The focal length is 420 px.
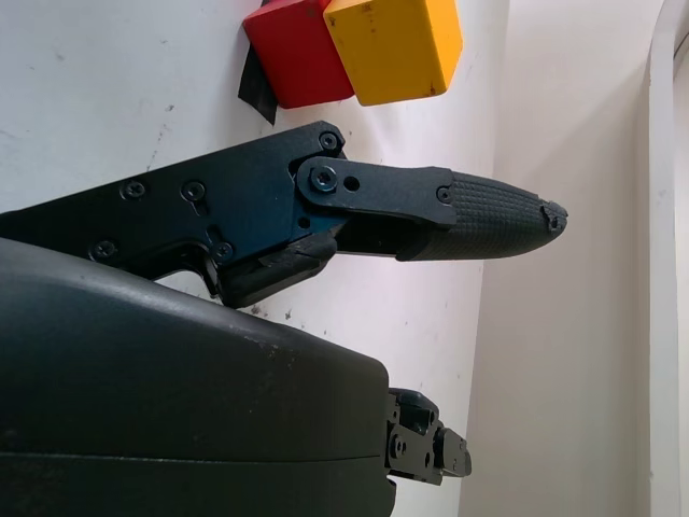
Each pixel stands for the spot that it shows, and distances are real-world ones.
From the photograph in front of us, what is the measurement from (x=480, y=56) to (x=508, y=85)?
27.3cm

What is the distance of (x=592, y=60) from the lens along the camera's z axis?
0.789 m

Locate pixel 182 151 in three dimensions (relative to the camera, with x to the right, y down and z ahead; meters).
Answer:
(-0.074, -0.047, 0.181)

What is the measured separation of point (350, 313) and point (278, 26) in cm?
19.6

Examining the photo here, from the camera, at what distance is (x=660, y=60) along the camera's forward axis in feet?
2.155

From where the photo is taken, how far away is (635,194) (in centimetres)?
69.1

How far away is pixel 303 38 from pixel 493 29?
568mm

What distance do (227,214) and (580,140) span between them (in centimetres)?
82.8

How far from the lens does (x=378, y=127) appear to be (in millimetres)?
346

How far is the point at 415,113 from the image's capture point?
41.0cm

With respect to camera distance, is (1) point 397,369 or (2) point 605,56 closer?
(1) point 397,369

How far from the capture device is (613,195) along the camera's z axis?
2.310 ft

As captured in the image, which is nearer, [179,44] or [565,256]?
[179,44]

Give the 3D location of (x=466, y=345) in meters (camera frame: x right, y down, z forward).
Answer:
(0.166, 0.126, 0.623)

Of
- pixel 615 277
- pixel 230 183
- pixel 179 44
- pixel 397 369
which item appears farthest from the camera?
pixel 615 277

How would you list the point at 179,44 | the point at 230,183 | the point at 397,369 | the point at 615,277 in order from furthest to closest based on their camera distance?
the point at 615,277
the point at 397,369
the point at 179,44
the point at 230,183

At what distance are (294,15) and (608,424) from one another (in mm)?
652

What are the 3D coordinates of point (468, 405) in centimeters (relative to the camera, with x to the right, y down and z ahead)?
(17.9, 22.7, 65.5)

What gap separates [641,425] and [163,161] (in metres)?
0.657

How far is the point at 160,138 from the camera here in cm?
17.2

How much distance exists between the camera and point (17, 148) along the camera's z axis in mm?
128

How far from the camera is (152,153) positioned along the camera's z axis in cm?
16.9

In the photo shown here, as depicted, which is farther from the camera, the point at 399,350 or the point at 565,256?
the point at 565,256
